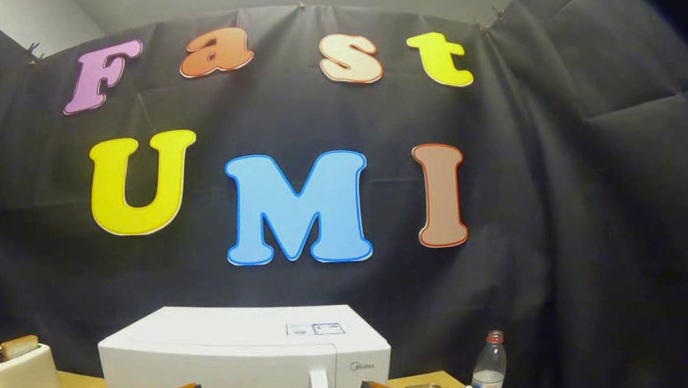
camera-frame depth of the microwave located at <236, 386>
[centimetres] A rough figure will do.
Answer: 31 centimetres
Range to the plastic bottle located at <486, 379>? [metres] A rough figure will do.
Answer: 0.41 metres
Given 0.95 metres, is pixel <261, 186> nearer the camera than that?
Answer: yes
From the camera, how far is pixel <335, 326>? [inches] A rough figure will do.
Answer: 17 inches
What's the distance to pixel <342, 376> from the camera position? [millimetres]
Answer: 338 millimetres
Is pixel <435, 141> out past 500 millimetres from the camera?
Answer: yes
